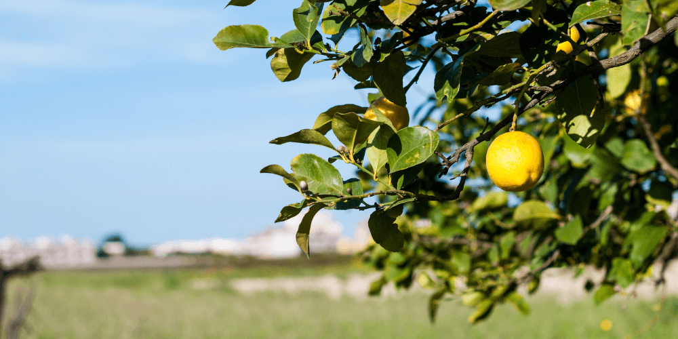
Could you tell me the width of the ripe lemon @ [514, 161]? That'd be about 68 mm.
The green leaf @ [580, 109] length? Looks like 106 mm.
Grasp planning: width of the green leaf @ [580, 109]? 45 mm or so.
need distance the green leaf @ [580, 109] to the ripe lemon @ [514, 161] 144 mm or so.
